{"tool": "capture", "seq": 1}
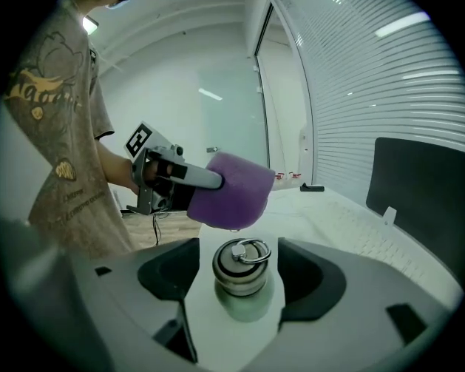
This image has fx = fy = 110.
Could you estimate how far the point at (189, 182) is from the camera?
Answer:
around 153 mm
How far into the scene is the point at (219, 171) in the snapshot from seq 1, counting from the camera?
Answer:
around 167 mm
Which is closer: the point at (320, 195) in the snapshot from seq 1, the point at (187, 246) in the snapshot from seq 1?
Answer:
the point at (187, 246) in the snapshot from seq 1
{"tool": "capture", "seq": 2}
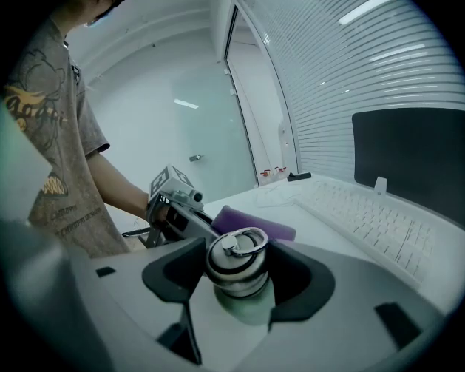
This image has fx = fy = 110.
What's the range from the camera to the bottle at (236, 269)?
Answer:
around 86 mm
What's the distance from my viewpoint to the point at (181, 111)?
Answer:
around 1358 mm
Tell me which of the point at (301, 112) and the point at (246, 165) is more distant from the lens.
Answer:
the point at (246, 165)
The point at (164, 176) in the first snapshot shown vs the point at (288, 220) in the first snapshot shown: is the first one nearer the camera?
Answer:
yep
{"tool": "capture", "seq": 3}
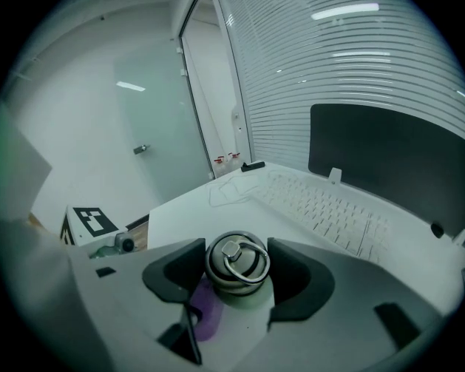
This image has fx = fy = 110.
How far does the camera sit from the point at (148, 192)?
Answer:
around 1362 mm
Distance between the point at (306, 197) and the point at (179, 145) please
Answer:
around 1520 mm
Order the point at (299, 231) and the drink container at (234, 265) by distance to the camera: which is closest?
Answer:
the drink container at (234, 265)
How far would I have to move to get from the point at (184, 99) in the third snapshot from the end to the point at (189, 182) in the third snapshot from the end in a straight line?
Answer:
around 1897 mm
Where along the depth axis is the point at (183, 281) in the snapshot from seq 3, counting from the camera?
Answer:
around 70 mm
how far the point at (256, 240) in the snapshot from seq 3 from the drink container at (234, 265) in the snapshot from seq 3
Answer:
around 30 mm
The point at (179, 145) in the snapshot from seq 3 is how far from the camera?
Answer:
around 1346 mm
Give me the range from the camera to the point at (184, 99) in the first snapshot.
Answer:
around 1365 mm
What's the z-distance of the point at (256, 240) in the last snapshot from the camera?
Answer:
around 101 mm
